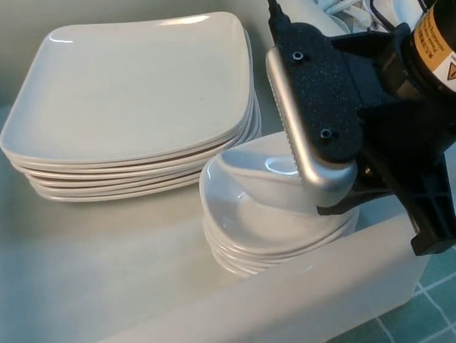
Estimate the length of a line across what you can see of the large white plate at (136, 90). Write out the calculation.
Real span ≈ 24.3 cm
Edges: (15, 100), (250, 79)
Span in the image = √((250 − 15)² + (100 − 79)²) = 236 px
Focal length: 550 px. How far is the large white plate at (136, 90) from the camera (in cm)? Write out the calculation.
Distance from the camera = focal length × real span ÷ span in the image = 550 × 24.3 ÷ 236 = 56.6 cm
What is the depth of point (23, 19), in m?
0.647
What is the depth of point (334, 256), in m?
0.343
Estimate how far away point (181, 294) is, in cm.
48.3
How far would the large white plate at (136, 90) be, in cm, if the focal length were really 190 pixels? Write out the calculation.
Distance from the camera = focal length × real span ÷ span in the image = 190 × 24.3 ÷ 236 = 19.6 cm
